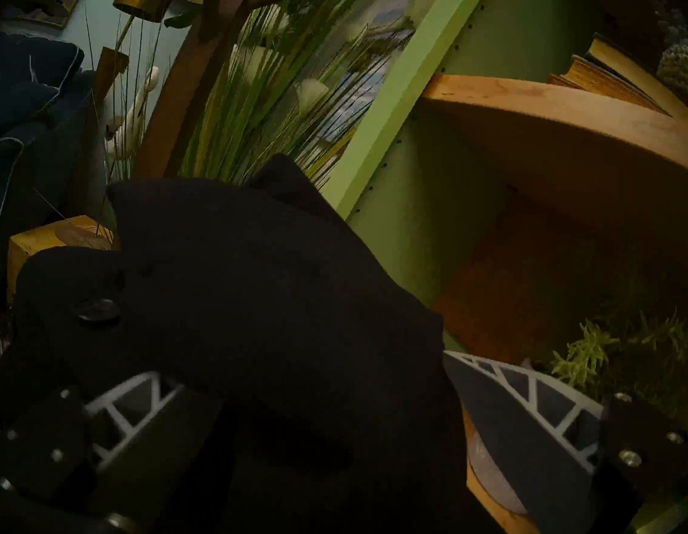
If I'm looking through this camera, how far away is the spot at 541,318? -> That's 37.8 centimetres.
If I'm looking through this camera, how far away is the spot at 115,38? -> That's 112.6 centimetres.
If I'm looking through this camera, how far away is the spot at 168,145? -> That's 46.5 centimetres.
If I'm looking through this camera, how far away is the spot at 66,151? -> That's 94.7 centimetres.
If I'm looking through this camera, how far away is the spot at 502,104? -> That's 21.3 centimetres.
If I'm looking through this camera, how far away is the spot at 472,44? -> That's 30.7 centimetres.
